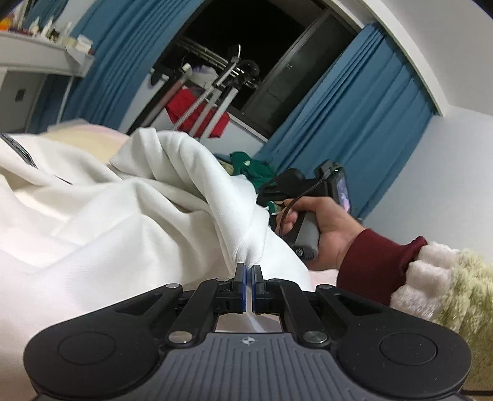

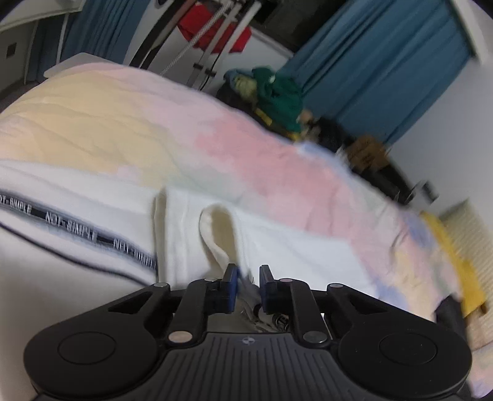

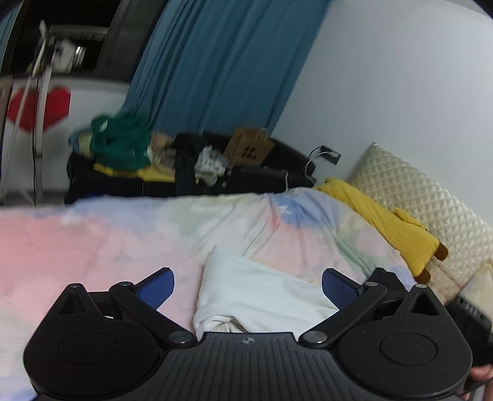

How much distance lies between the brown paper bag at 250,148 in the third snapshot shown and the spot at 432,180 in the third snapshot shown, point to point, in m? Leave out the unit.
1.37

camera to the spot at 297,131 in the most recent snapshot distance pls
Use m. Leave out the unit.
1.92

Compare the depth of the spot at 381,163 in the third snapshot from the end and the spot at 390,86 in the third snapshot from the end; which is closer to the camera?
spot at 390,86 in the third snapshot from the end

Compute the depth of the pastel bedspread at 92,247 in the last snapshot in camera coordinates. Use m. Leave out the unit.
0.42

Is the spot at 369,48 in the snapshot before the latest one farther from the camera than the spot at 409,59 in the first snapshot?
nope

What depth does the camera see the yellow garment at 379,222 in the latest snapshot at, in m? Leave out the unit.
1.13

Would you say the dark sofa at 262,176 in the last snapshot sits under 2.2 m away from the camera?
yep

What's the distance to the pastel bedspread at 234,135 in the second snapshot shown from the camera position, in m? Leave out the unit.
0.41

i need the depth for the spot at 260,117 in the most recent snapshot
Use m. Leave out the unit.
1.92

